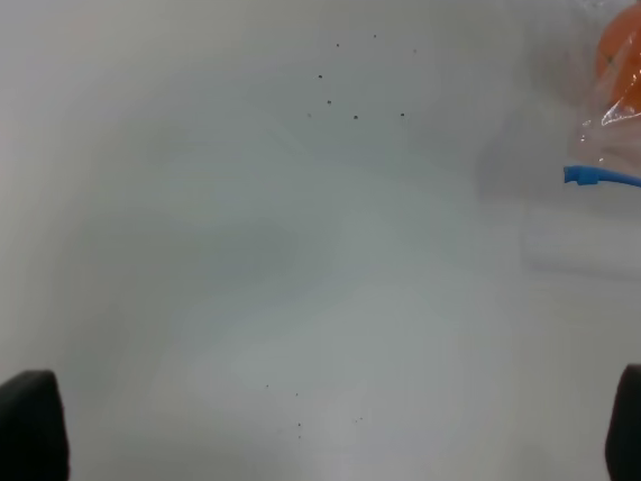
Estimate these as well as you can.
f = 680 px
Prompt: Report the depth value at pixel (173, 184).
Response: 35.7 cm

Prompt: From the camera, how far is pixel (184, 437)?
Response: 29.2 cm

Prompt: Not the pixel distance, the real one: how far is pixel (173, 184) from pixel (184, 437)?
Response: 13.2 cm

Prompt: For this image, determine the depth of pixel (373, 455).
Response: 29.1 cm

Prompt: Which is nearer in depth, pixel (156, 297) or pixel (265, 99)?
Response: pixel (156, 297)

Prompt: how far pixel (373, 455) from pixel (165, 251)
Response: 14.0 cm

